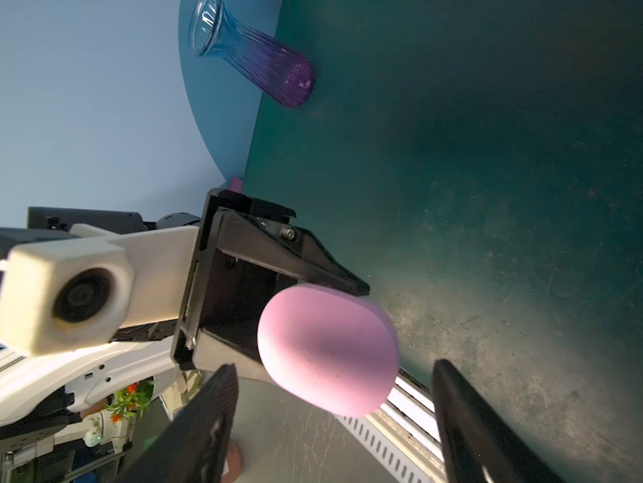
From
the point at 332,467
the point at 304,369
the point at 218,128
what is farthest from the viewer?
the point at 218,128

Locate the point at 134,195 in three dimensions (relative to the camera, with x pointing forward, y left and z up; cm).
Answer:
(60.3, 41.8, 9.8)

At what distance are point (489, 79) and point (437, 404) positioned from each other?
0.402 metres

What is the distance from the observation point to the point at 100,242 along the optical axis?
0.103m

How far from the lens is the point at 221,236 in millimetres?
146

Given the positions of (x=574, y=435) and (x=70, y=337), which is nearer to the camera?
(x=70, y=337)

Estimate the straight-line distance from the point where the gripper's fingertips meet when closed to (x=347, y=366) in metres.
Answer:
0.011

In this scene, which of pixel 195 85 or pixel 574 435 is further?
pixel 195 85

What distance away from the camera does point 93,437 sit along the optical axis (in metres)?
0.927

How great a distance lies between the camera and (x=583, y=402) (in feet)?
0.947

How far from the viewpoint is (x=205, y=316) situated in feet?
0.489

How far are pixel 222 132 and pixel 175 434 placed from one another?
706 mm

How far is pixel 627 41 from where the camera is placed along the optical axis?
0.267 metres

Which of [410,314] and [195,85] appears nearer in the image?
[410,314]

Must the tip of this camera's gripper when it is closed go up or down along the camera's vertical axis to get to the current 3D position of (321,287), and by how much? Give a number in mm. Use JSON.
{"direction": "up", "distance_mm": 27}

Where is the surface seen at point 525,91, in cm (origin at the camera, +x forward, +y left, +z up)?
(32.2, -25.2, 17.2)

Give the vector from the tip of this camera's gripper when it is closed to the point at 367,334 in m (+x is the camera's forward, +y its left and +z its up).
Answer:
(0.006, -0.016, 0.013)

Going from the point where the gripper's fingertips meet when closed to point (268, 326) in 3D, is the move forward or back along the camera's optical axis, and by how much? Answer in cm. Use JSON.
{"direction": "forward", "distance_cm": 2.0}

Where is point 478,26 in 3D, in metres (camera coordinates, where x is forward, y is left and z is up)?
(0.357, -0.218, 0.278)

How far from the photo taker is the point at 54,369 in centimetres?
27.4

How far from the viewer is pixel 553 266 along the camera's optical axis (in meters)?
0.305

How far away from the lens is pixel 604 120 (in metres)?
0.278

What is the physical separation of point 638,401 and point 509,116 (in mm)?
305

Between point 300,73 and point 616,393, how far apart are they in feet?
2.032

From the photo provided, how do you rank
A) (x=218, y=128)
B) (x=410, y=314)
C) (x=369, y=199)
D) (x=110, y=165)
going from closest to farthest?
(x=410, y=314) → (x=369, y=199) → (x=110, y=165) → (x=218, y=128)

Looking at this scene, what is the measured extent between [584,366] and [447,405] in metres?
0.320

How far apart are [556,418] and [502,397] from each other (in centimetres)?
4.9
